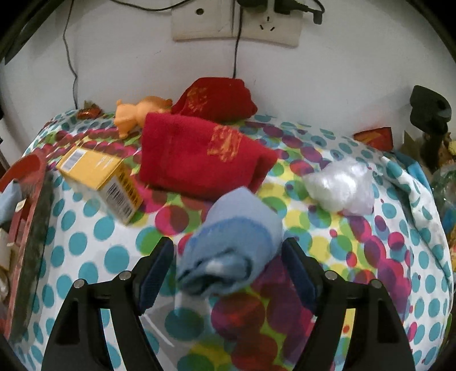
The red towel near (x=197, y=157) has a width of 6 centimeters.
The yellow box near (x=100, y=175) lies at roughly 10 centimeters from the camera.
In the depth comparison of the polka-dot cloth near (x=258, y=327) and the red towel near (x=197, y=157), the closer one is the polka-dot cloth.
